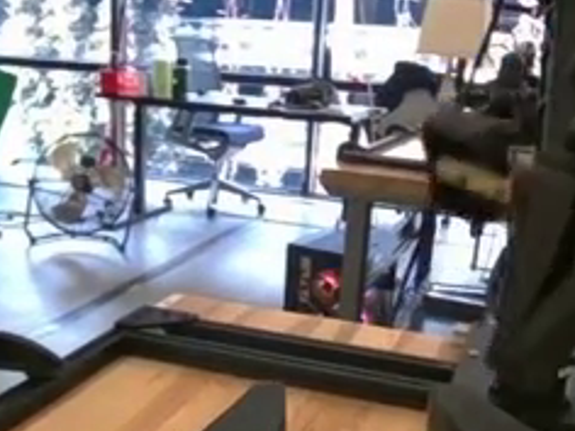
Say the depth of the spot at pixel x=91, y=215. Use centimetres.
424 centimetres

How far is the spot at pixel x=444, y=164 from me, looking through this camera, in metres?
0.35 metres

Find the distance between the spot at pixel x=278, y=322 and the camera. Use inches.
31 inches

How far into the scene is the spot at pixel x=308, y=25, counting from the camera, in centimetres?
425 centimetres

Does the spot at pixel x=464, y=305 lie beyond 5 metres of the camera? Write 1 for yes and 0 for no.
0

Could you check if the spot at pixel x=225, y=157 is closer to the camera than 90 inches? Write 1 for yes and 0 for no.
0

